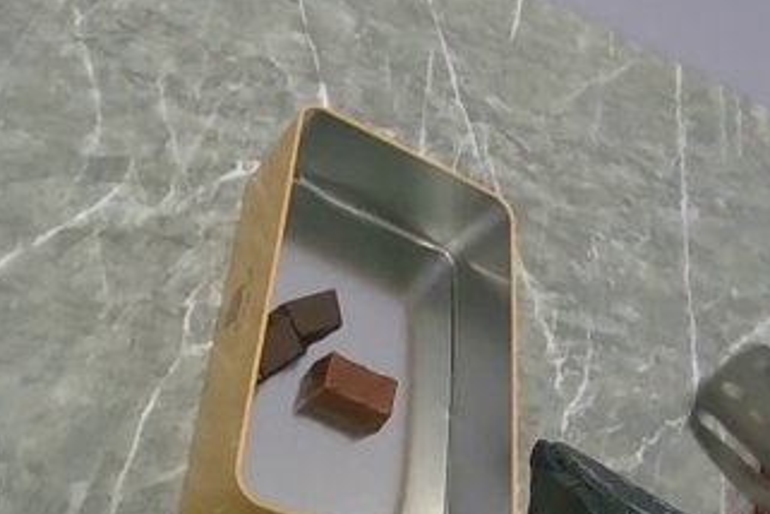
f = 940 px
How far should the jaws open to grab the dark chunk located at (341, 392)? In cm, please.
3.8 cm.

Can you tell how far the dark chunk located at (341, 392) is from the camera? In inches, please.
15.1 in.

